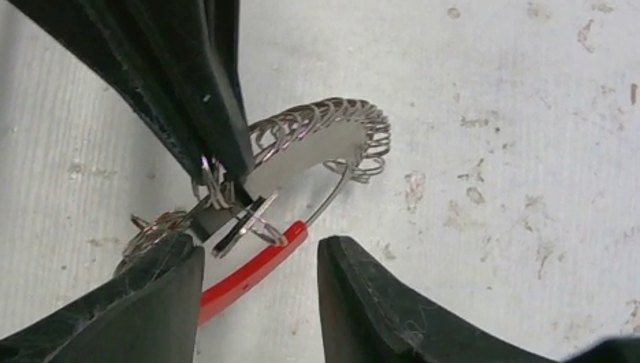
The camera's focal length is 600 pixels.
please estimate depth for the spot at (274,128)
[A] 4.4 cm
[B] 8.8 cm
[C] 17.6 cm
[C]
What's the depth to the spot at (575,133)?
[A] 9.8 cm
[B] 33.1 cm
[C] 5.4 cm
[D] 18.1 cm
[B]
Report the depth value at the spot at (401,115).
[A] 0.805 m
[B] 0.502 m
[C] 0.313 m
[C]
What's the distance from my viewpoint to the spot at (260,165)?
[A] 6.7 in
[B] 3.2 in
[A]
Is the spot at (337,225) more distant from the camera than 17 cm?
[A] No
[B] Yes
[B]
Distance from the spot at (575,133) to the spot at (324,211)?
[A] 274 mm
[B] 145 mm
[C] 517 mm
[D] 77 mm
[B]
